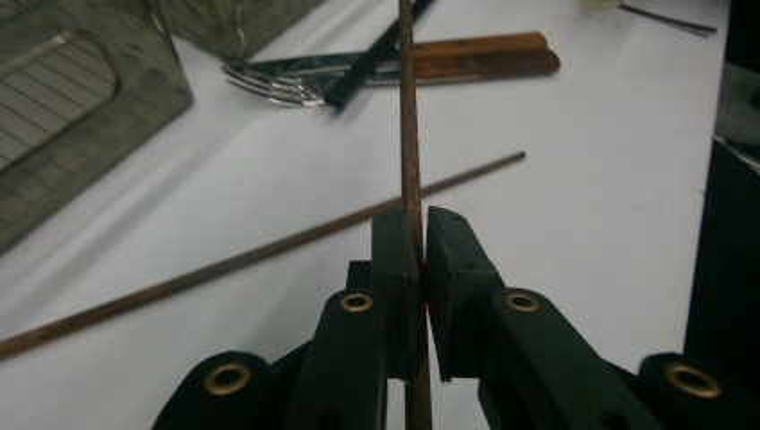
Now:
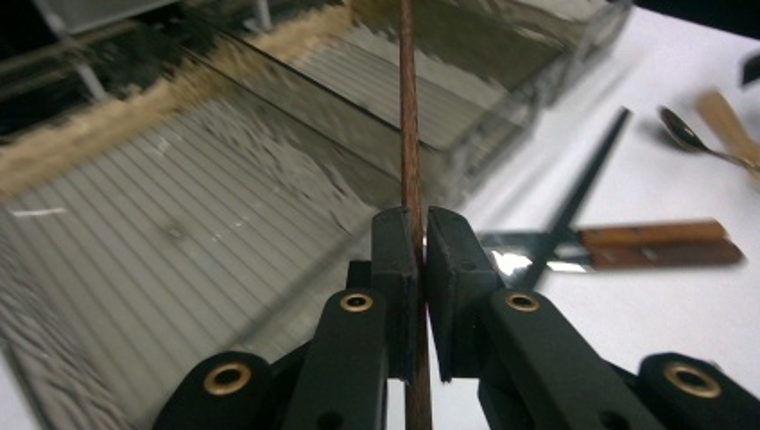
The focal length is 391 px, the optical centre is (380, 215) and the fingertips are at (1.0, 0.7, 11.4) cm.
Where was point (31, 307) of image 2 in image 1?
out of view
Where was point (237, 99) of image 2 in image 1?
out of view
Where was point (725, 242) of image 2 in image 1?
[546, 52]
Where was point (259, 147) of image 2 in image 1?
out of view
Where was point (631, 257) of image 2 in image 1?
[455, 67]
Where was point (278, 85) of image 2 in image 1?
out of view
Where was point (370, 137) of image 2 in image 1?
out of view
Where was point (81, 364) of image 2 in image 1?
out of view
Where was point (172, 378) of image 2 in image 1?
out of view
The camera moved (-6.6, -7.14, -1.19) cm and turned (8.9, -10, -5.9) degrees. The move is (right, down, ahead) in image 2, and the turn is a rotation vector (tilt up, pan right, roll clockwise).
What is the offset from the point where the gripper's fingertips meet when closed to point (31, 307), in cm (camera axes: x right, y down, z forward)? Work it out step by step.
Match in image 1: out of view, so can't triangulate
Depth ~ 19.7 cm
Right of the camera ~ -17.8 cm
Down from the camera ~ 4.7 cm
Offset = (right, down, depth) - fingertips = (-17.8, 4.7, 19.7) - (1.0, 0.7, 11.4) = (-18.8, 4.0, 8.3) cm
Would closing now pinch that exact spot? no
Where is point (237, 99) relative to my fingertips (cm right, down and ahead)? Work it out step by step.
Match in image 1: out of view, so can't triangulate
Depth ~ 24.8 cm
Right of the camera = (x - centre x) * depth / focal length = (237 - 380) * 24.8 / 391 = -9.1 cm
Down from the camera = (y - centre y) * depth / focal length = (99 - 215) * 24.8 / 391 = -7.4 cm
Offset = (right, down, depth) - fingertips = (-9.1, -7.4, 24.8) - (1.0, 0.7, 11.4) = (-10.1, -8.1, 13.4) cm
Would closing now pinch that exact spot? no
